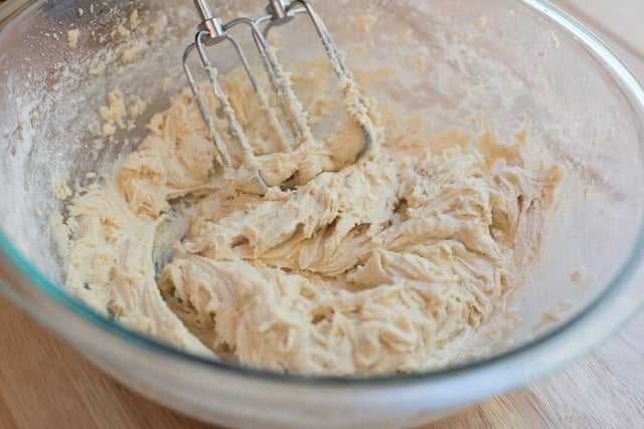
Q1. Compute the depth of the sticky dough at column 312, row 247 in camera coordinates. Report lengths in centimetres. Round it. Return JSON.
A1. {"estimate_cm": 33}

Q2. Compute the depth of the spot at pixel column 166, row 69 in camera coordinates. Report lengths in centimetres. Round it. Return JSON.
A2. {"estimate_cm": 36}

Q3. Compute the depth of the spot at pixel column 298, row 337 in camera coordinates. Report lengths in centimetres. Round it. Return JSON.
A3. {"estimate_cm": 27}

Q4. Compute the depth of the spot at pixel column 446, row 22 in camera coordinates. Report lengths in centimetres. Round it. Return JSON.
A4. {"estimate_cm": 36}

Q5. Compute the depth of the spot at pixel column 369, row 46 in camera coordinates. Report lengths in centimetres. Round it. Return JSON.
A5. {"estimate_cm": 38}

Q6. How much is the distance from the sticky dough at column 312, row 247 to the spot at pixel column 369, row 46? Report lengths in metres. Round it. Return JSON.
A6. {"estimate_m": 0.10}

